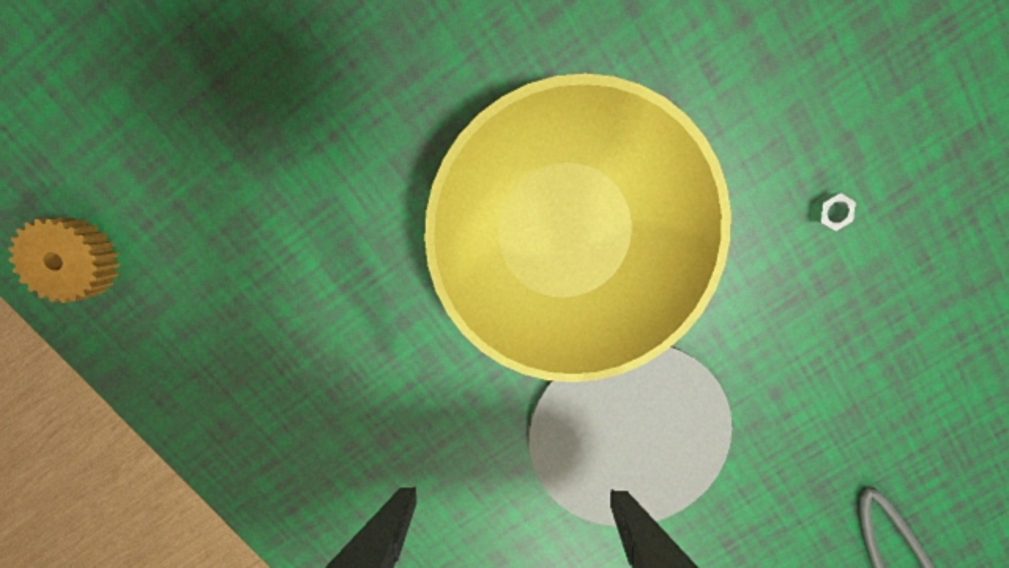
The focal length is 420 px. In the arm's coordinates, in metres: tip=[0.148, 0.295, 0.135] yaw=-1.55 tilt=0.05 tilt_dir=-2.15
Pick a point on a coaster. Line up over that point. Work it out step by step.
Coaster: at (631, 437)
Where the gripper would land: (509, 440)
Error right in the picture ≈ 0.055 m
Error up in the picture ≈ 0.003 m
Picture right, in the arm's axes = (cos(yaw), sin(yaw)) = (cos(-1.55), sin(-1.55)) = (0.021, -1.000)
Picture up, in the arm's axes = (-sin(yaw), cos(yaw)) = (1.000, 0.021)
Move = error right × picture right + error up × picture up = 0.055 × (0.021, -1.000) + 0.003 × (1.000, 0.021) = (0.004, -0.055) m
Target = tip + move = (0.148, 0.295) + (0.004, -0.055) = (0.152, 0.240) m
Length of the move = √(0.004² + (-0.055)²) = 0.055 m
Already lined up (within 0.02 m)? 0.055 ≥ 0.02, so no
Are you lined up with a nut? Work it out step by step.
Nut: at (841, 212)
Where the gripper would land: (509, 440)
Error right in the picture ≈ 0.136 m
Error up in the picture ≈ 0.102 m
Picture right, in the arm's axes = (cos(yaw), sin(yaw)) = (cos(-1.55), sin(-1.55)) = (0.021, -1.000)
Picture up, in the arm's axes = (-sin(yaw), cos(yaw)) = (1.000, 0.021)
Move = error right × picture right + error up × picture up = 0.136 × (0.021, -1.000) + 0.102 × (1.000, 0.021) = (0.105, -0.134) m
Target = tip + move = (0.148, 0.295) + (0.105, -0.134) = (0.253, 0.161) m
Length of the move = √(0.105² + (-0.134)²) = 0.170 m
Lined up (within 0.02 m)? 0.170 ≥ 0.02, so no
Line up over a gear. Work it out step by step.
Gear: at (63, 259)
Where the gripper would land: (509, 440)
Error right in the picture ≈ -0.170 m
Error up in the picture ≈ 0.086 m
Picture right, in the arm's axes = (cos(yaw), sin(yaw)) = (cos(-1.55), sin(-1.55)) = (0.021, -1.000)
Picture up, in the arm's axes = (-sin(yaw), cos(yaw)) = (1.000, 0.021)
Move = error right × picture right + error up × picture up = -0.170 × (0.021, -1.000) + 0.086 × (1.000, 0.021) = (0.082, 0.172) m
Target = tip + move = (0.148, 0.295) + (0.082, 0.172) = (0.230, 0.467) m
Length of the move = √(0.082² + 0.172²) = 0.191 m
Already lined up (within 0.02 m)? 0.191 ≥ 0.02, so no
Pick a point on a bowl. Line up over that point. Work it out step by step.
Bowl: at (577, 227)
Where the gripper would land: (509, 440)
Error right in the picture ≈ 0.028 m
Error up in the picture ≈ 0.096 m
Picture right, in the arm's axes = (cos(yaw), sin(yaw)) = (cos(-1.55), sin(-1.55)) = (0.021, -1.000)
Picture up, in the arm's axes = (-sin(yaw), cos(yaw)) = (1.000, 0.021)
Move = error right × picture right + error up × picture up = 0.028 × (0.021, -1.000) + 0.096 × (1.000, 0.021) = (0.097, -0.026) m
Target = tip + move = (0.148, 0.295) + (0.097, -0.026) = (0.245, 0.269) m
Length of the move = √(0.097² + (-0.026)²) = 0.100 m
Already lined up (within 0.02 m)? 0.100 ≥ 0.02, so no
